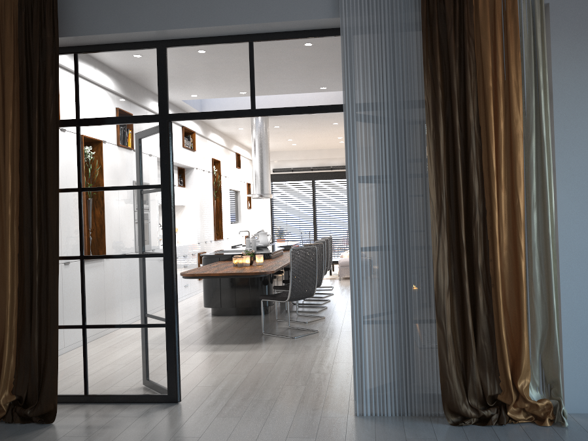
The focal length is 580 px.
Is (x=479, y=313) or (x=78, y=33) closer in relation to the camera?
(x=479, y=313)

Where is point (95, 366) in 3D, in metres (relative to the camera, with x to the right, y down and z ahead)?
(-1.50, 1.10, 4.42)

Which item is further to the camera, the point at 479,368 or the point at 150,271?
the point at 150,271

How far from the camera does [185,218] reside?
438 inches

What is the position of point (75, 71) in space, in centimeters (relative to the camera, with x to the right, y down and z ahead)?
(-166, -113, 442)

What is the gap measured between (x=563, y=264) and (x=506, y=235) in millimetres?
440

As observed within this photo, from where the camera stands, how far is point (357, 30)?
392 cm

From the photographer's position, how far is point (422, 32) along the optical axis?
3738 millimetres

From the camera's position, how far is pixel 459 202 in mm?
3693

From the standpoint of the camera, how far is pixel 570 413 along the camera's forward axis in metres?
3.78

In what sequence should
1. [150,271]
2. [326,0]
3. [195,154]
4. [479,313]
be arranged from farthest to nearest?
[195,154], [150,271], [326,0], [479,313]

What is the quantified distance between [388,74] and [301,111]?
70 centimetres

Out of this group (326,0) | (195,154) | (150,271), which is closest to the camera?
(326,0)

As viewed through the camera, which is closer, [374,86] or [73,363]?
[374,86]

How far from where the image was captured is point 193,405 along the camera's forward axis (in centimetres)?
425

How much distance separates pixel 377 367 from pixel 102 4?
3198 mm

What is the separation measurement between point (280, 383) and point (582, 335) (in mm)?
2291

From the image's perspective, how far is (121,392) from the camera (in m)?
4.39

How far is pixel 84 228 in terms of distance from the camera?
4.42 meters

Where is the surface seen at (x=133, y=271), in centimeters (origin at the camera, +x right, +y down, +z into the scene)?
(-120, 38, 438)

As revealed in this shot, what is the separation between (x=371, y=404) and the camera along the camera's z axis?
391 cm

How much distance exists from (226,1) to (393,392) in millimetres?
2912

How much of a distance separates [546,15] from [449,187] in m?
1.35
